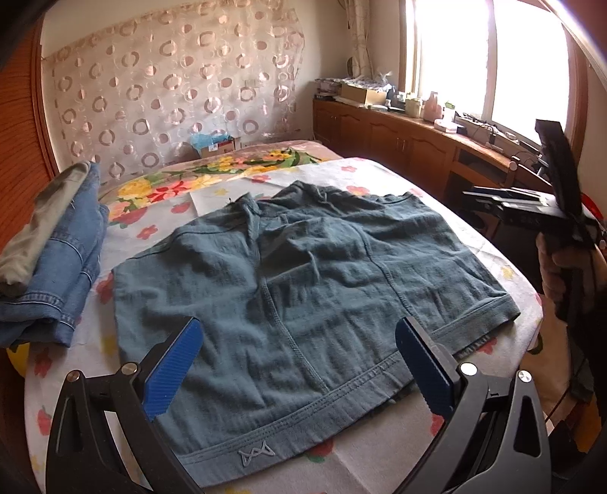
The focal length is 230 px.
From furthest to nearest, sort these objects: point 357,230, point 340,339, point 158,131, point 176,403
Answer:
1. point 158,131
2. point 357,230
3. point 340,339
4. point 176,403

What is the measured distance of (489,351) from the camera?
155 millimetres

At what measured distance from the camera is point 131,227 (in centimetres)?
30.3

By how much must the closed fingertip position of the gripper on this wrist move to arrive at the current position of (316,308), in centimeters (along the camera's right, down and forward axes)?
(1.7, 1.0, 6.8)

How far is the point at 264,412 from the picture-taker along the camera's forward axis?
133 mm

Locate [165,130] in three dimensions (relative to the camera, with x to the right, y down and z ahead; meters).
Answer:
(-1.071, -1.021, 1.493)

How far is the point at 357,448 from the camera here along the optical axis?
11.5 cm

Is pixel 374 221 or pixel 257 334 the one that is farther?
pixel 374 221

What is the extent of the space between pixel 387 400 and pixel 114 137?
2.192 metres

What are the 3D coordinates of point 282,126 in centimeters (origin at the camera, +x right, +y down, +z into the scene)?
(-14.0, -119.9, 193.9)

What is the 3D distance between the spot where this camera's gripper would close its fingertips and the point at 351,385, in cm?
7.1

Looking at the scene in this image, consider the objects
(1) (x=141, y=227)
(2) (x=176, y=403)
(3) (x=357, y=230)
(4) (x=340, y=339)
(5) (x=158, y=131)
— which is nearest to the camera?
(2) (x=176, y=403)

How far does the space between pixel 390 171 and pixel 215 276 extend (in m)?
0.393

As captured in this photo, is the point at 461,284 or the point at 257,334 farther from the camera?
the point at 461,284

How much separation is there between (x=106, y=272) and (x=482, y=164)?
60.65 inches

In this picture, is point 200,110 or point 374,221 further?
point 200,110

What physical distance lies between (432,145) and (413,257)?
1258 mm

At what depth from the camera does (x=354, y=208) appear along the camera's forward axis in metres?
0.306

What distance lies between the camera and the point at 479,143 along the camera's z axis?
990mm

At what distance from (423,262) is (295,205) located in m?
0.179

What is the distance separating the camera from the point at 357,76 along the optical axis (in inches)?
62.00

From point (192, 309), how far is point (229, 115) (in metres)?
1.995

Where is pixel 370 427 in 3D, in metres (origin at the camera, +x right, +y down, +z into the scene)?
(0.051, 0.119, 0.126)

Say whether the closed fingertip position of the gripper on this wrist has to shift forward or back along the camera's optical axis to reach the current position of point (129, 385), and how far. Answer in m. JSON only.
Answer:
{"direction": "back", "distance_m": 0.077}

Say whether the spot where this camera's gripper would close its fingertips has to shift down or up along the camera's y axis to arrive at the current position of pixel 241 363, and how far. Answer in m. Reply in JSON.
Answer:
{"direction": "down", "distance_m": 0.045}

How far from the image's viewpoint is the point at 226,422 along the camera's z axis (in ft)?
0.418

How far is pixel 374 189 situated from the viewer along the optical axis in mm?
368
